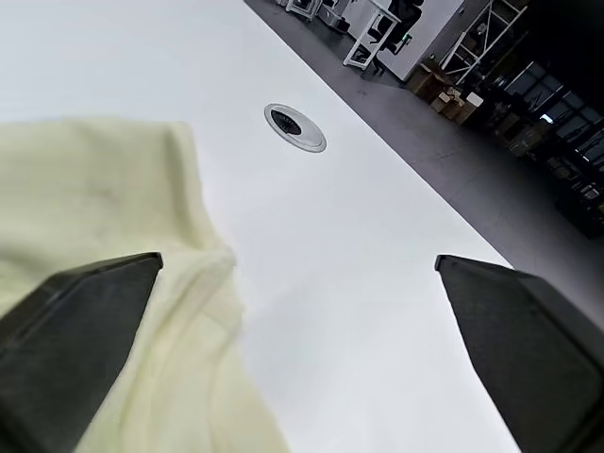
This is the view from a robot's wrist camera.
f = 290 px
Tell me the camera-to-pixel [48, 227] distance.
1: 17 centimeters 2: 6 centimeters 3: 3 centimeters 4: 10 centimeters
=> 4: 10 centimeters
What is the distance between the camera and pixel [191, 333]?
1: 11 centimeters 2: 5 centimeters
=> 1: 11 centimeters
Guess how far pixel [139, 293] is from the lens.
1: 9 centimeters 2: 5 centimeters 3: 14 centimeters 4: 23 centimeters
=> 1: 9 centimeters
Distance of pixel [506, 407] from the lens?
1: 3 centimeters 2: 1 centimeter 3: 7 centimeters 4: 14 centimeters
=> 3: 7 centimeters
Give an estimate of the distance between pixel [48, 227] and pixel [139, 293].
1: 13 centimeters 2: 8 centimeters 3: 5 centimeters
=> 3: 5 centimeters
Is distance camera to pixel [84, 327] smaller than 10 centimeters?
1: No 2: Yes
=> 2: Yes
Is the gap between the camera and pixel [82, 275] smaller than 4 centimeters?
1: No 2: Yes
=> 1: No
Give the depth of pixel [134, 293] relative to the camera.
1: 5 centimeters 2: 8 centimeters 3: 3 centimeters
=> 2: 8 centimeters
